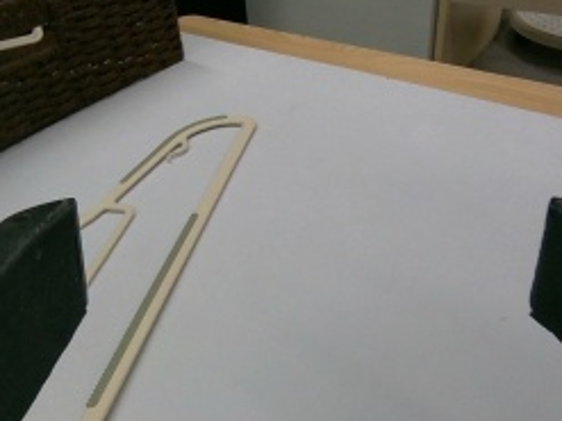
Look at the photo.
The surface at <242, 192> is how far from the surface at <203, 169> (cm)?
4.7cm

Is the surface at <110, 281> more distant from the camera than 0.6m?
no

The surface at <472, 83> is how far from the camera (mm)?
499mm

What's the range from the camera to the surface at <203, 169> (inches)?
15.6in

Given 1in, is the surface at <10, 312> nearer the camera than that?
no

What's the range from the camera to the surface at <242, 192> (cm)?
37.0cm

